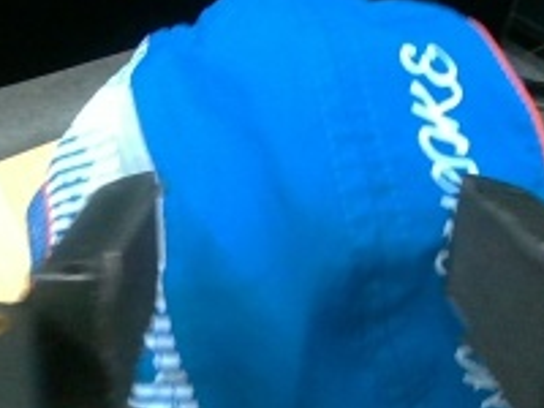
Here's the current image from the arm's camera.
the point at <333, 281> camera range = 11.7 cm
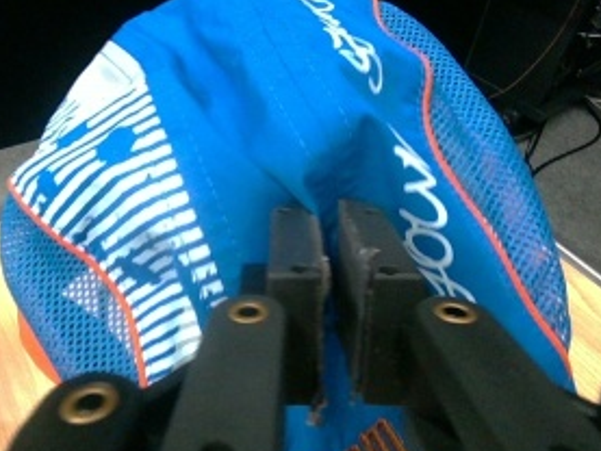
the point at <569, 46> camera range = 128.3 cm
